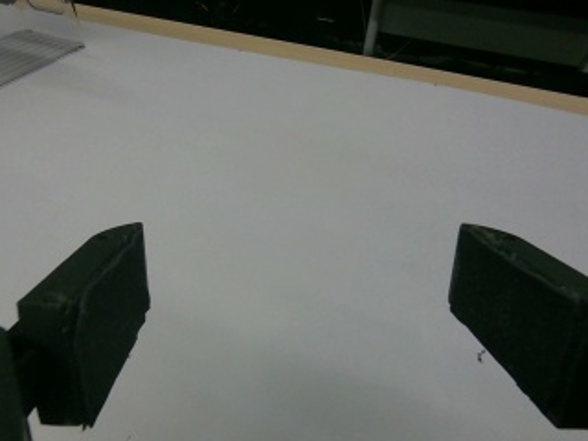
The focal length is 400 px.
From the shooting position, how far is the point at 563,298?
0.227 feet

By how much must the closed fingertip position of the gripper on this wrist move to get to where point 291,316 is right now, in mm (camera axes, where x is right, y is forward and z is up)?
(-2, 84, -41)

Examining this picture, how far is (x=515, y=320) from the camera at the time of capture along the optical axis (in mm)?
80

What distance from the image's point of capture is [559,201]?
0.275 meters

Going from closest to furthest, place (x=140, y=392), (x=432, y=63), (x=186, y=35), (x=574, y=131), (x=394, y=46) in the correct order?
(x=140, y=392), (x=574, y=131), (x=186, y=35), (x=394, y=46), (x=432, y=63)

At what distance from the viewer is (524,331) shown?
78 millimetres

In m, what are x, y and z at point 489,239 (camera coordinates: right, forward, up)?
(0.042, 0.089, -0.004)

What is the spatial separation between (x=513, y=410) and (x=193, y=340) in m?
0.141

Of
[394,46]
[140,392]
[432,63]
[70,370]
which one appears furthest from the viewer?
[432,63]

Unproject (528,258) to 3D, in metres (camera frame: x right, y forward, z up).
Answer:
(0.045, 0.081, -0.007)

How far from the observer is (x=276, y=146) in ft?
0.981

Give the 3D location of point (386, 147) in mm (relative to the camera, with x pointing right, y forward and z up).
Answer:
(69, 306, 55)

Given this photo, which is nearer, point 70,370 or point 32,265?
point 70,370

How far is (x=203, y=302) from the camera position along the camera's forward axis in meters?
0.198

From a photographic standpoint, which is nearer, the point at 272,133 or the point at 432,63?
the point at 272,133

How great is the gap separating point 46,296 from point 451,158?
0.955 feet

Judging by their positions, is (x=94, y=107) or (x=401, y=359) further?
(x=94, y=107)

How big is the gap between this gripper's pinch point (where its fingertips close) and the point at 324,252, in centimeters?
11.7

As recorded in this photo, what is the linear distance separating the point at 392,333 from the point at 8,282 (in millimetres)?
196

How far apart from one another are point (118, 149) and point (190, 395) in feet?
0.633

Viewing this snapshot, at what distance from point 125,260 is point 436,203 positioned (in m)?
0.224

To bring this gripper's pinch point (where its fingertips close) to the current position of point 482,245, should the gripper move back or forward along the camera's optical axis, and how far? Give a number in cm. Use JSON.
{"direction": "back", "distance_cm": 2.4}

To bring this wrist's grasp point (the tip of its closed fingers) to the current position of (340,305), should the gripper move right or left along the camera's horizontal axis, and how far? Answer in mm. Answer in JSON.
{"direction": "right", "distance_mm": 23}

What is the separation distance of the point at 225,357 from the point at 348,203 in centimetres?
12.7

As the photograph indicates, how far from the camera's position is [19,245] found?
214 mm

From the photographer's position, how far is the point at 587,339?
6.6cm

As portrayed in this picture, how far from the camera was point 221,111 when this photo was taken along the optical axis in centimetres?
33.0
